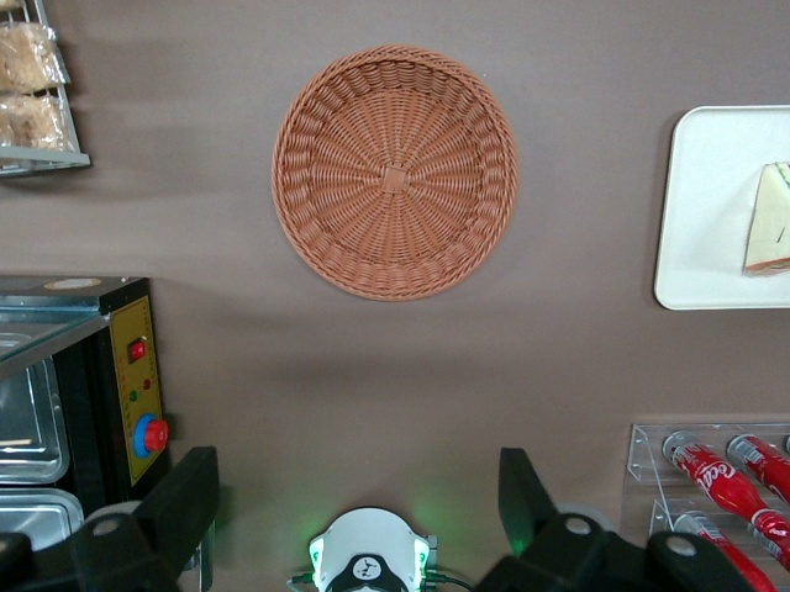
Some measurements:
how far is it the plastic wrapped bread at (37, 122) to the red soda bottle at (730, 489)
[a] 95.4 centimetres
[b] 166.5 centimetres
a
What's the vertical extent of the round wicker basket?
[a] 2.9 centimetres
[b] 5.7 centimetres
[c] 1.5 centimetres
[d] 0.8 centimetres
b
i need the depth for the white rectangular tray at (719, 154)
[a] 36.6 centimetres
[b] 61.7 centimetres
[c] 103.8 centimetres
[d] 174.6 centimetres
b
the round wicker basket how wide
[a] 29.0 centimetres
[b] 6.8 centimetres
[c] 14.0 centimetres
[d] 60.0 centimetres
a
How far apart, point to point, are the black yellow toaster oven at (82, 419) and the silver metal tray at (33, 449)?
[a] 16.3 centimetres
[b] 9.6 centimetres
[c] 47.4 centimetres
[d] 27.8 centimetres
b
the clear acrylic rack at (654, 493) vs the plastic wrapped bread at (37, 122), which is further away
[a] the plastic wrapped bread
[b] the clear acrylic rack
b
